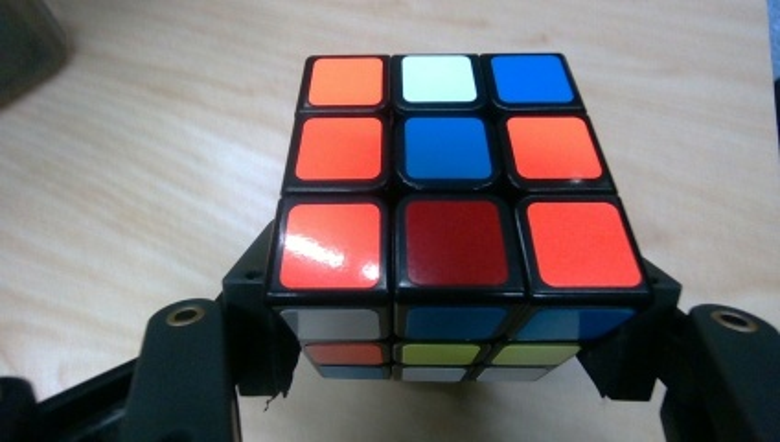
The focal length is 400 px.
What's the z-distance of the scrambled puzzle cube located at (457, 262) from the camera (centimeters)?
5.3 centimeters
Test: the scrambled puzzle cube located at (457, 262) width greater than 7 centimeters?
No
